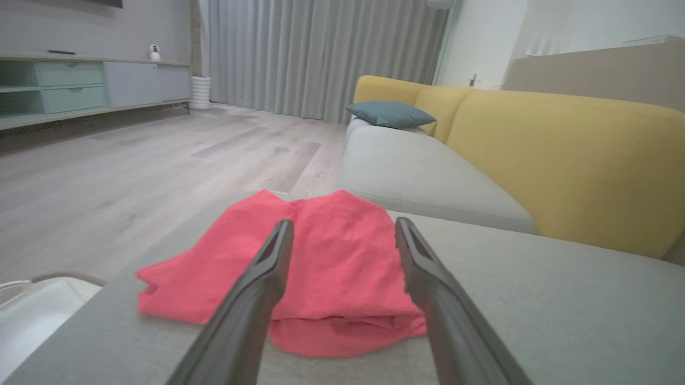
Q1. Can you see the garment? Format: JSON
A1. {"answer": true}

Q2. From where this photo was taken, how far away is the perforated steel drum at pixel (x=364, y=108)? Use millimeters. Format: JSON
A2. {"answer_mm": null}

